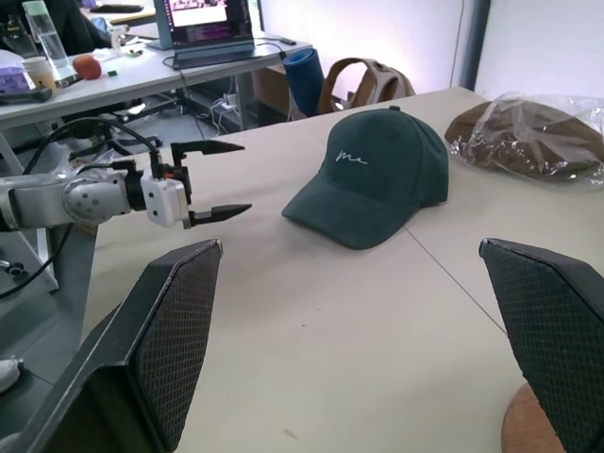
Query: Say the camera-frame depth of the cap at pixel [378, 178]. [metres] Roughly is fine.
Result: Depth: 0.48 metres.
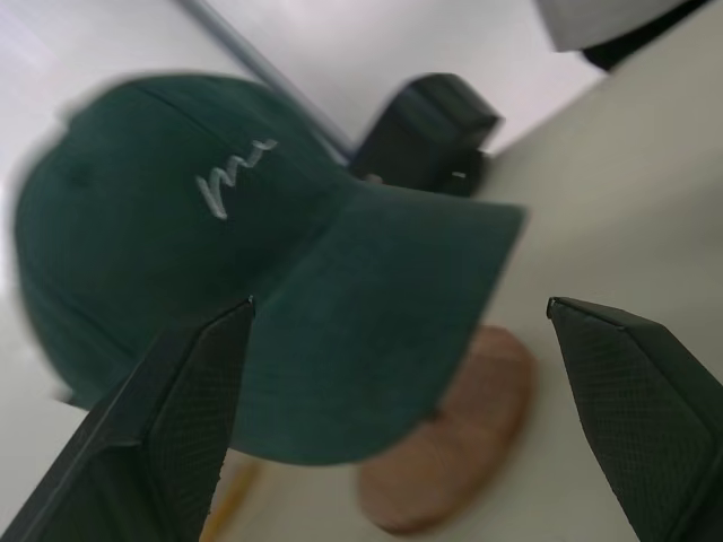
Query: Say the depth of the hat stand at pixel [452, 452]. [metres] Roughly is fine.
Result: Depth: 0.23 metres.
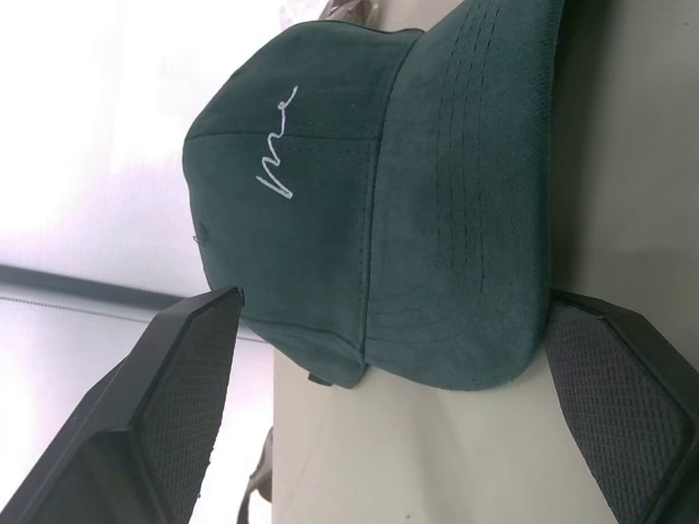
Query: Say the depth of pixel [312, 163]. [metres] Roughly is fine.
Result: Depth: 0.17 metres.
